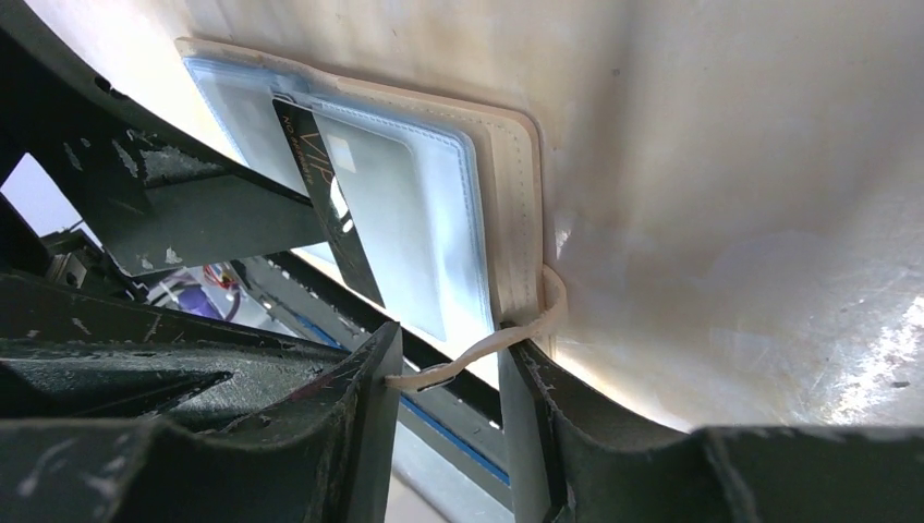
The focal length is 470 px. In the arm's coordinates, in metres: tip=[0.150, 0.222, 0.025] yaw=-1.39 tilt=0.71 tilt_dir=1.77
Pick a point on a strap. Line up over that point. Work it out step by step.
Strap: at (434, 376)
Where the gripper would land: (465, 314)
Offset right in the image ~ 0.013 m, after correcting for the viewing angle (in raw pixels, the point is left of the landing spot)
Offset up in the image ~ 0.014 m, after correcting for the viewing angle (in raw pixels, the point is below the landing spot)
Image right, in the arm's axes = (cos(yaw), sin(yaw)) = (cos(-1.39), sin(-1.39)) = (0.180, -0.984)
Image up, in the arm's axes = (-sin(yaw), cos(yaw)) = (0.984, 0.180)
Move = offset right * image right + offset up * image up = 0.013 * (0.180, -0.984) + 0.014 * (0.984, 0.180) = (0.016, -0.010) m
Goal = tip + move = (0.150, 0.222) + (0.016, -0.010) = (0.166, 0.212) m
Distance to move = sqrt(0.016**2 + (-0.010)**2) = 0.019 m
Lined up already (within 0.02 m)? 0.019 < 0.02, so yes
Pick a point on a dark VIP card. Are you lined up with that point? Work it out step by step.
Dark VIP card: at (296, 119)
Where the gripper would land: (465, 314)
Offset right in the image ~ -0.067 m
Offset up in the image ~ 0.044 m
Image right, in the arm's axes = (cos(yaw), sin(yaw)) = (cos(-1.39), sin(-1.39)) = (0.180, -0.984)
Image up, in the arm's axes = (-sin(yaw), cos(yaw)) = (0.984, 0.180)
Move = offset right * image right + offset up * image up = -0.067 * (0.180, -0.984) + 0.044 * (0.984, 0.180) = (0.031, 0.074) m
Goal = tip + move = (0.150, 0.222) + (0.031, 0.074) = (0.181, 0.296) m
Distance to move = sqrt(0.031**2 + 0.074**2) = 0.080 m
Lined up (within 0.02 m)? 0.080 >= 0.02, so no
